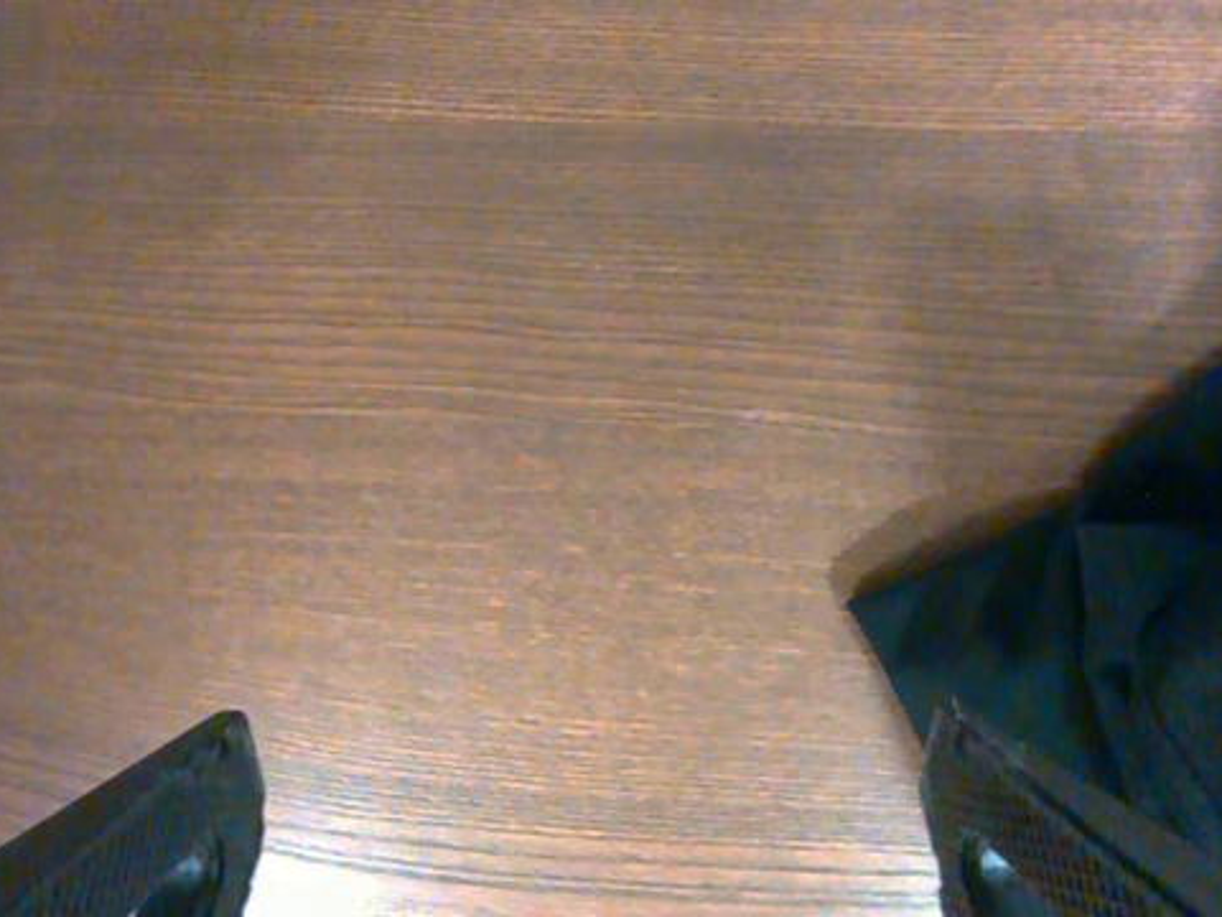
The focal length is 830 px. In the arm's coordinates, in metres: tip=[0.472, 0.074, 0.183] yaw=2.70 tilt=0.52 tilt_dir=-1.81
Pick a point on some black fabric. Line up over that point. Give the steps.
Black fabric: at (1169, 635)
Spot straight below the gripper: (654, 585)
Error right in the picture ≈ 0.166 m
Error up in the picture ≈ -0.012 m
Picture right, in the arm's axes = (cos(yaw), sin(yaw)) = (cos(2.70), sin(2.70)) = (-0.904, 0.427)
Picture up, in the arm's axes = (-sin(yaw), cos(yaw)) = (-0.427, -0.904)
Move = error right * picture right + error up * picture up = 0.166 * (-0.904, 0.427) + (-0.012) * (-0.427, -0.904) = (-0.145, 0.082) m
Target = tip + move = (0.472, 0.074) + (-0.145, 0.082) = (0.327, 0.156) m
Distance to move = sqrt((-0.145)^2 + 0.082^2) = 0.167 m
Lined up to begin with (within 0.02 m)? 0.167 >= 0.02, so no
